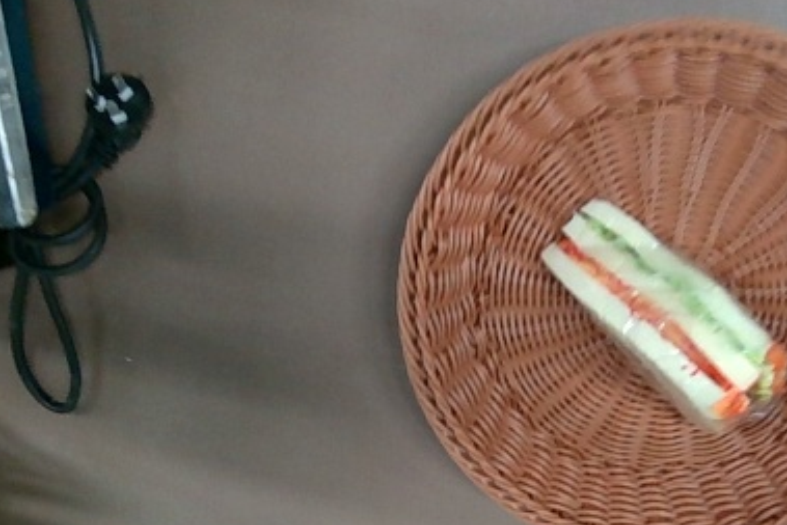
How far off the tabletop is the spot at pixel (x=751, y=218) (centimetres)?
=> 1.6 cm.
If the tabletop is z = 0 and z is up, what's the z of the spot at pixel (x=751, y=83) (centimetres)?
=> 3.1 cm.
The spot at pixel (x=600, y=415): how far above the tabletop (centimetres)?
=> 1.8 cm.
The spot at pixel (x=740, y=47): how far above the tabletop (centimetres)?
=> 5.4 cm.
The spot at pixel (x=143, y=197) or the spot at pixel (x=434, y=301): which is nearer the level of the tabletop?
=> The spot at pixel (x=143, y=197).
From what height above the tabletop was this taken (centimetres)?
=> 47.6 cm.
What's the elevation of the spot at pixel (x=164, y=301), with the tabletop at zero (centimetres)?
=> 0.0 cm.
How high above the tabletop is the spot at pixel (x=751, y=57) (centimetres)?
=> 4.8 cm.
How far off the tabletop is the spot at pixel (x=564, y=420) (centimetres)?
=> 1.6 cm.
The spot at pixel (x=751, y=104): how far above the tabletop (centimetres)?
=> 1.8 cm.
